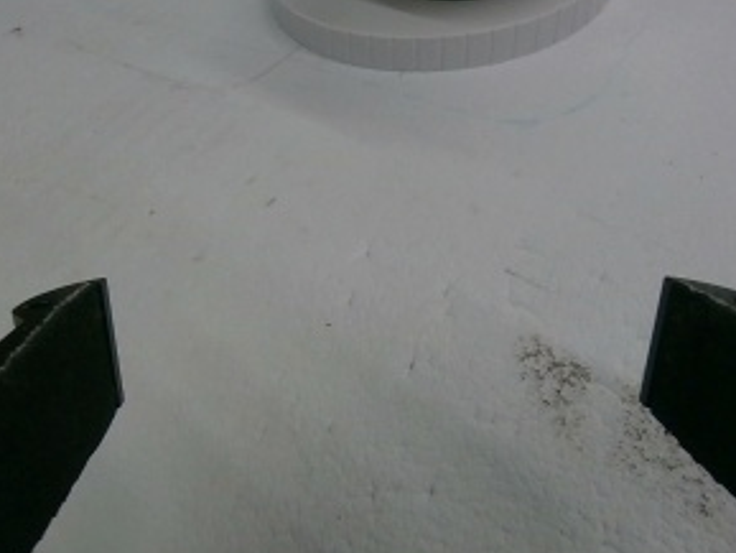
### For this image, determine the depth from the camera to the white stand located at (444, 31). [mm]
229mm.

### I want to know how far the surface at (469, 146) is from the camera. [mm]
204mm.

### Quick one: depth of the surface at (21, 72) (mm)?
266mm.

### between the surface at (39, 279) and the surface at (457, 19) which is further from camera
The surface at (457, 19).

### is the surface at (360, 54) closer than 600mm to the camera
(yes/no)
Yes.

